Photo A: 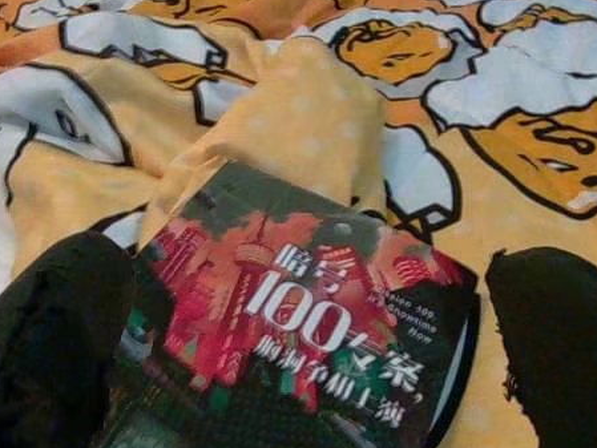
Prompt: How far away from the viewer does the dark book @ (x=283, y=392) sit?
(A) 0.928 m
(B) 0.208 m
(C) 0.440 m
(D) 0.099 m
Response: B

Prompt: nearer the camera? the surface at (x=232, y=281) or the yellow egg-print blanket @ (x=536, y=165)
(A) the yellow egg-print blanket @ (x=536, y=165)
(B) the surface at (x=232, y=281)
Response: B

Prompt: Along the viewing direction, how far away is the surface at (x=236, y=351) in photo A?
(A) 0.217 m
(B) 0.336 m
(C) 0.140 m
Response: A

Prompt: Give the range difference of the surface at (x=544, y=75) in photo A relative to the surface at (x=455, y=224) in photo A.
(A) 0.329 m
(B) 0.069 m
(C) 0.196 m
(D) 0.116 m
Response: D

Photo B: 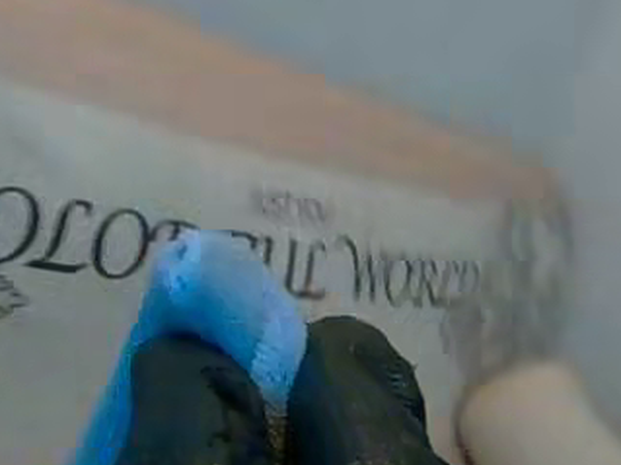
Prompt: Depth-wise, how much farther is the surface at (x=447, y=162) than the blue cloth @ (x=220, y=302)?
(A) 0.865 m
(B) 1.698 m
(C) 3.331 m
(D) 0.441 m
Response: A

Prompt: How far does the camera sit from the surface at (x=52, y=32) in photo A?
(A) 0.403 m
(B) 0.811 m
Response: A

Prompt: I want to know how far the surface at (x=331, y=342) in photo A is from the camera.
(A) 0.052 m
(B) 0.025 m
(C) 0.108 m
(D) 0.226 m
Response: D

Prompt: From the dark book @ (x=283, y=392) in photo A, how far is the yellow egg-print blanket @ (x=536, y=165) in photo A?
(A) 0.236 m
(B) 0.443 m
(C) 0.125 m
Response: A

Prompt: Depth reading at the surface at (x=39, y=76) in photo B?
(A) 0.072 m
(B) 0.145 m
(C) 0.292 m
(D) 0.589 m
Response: D

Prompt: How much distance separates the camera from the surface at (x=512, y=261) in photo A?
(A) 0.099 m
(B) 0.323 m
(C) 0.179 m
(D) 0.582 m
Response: A

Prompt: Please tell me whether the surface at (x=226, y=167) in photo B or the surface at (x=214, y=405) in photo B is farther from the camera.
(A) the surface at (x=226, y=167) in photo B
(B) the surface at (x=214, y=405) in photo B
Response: A

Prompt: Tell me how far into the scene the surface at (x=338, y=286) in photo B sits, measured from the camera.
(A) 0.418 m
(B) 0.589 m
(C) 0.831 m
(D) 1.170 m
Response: C

